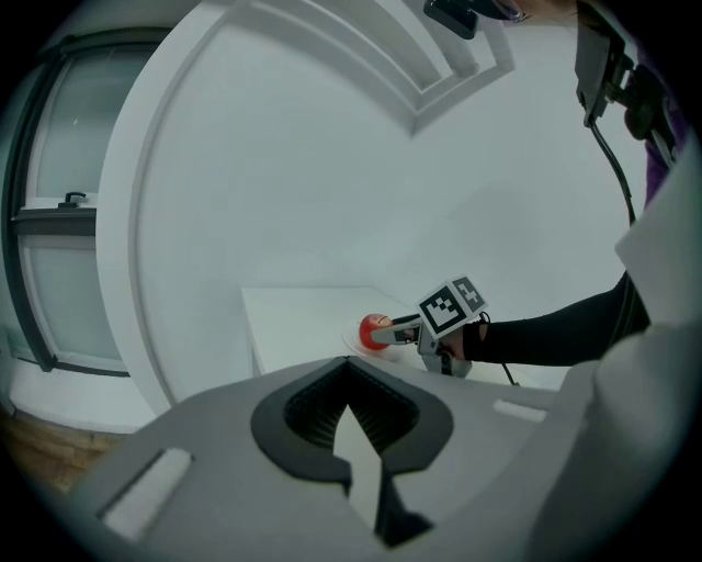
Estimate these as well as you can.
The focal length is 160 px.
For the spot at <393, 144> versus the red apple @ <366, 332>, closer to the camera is the red apple @ <366, 332>.
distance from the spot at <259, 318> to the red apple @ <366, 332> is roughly 246 millimetres
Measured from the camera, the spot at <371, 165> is 593 millimetres away.
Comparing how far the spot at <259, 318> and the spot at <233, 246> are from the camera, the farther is the spot at <233, 246>.
